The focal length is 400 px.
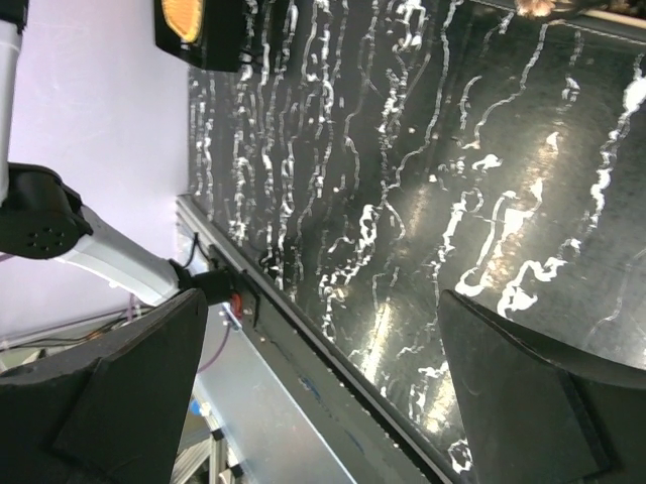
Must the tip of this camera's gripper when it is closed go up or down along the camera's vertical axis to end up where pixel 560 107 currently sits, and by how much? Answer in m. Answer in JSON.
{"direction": "up", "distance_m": 0.111}

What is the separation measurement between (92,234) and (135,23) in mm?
461

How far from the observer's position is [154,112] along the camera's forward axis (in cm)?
79.4

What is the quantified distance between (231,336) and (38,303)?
45.4 centimetres

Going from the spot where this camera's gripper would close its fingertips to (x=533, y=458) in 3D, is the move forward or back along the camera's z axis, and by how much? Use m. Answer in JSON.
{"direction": "back", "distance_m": 0.068}

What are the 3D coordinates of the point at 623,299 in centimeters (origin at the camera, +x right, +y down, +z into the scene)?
(18.8, 3.4, 24.8)

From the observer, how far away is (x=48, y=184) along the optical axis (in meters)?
0.425

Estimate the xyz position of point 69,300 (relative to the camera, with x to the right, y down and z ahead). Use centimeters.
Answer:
(-59.5, 12.6, 90.2)

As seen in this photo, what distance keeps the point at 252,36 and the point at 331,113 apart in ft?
0.670

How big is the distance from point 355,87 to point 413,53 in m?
0.077

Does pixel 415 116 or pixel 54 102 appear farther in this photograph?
pixel 54 102

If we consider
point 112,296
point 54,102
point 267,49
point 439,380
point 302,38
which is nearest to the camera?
point 439,380

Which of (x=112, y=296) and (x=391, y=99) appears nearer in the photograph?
(x=391, y=99)

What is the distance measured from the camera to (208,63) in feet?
1.700

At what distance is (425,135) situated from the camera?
34.6 cm

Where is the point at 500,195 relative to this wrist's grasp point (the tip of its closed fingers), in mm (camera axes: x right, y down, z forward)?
(134, -59, 152)

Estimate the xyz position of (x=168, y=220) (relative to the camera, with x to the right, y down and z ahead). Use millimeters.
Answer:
(-379, -62, 941)

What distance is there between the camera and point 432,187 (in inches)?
13.75

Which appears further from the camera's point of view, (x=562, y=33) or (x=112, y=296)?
(x=112, y=296)

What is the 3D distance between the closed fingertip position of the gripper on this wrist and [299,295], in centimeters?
42.1

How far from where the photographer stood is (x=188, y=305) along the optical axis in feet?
0.421

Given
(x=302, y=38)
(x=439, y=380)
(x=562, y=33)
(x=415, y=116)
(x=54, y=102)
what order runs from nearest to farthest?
(x=562, y=33)
(x=415, y=116)
(x=439, y=380)
(x=302, y=38)
(x=54, y=102)

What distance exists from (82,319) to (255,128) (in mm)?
700

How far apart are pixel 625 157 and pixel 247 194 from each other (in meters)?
0.508

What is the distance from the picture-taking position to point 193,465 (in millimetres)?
2222

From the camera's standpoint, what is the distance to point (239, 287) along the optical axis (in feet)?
2.327

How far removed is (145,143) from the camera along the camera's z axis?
32.19 inches
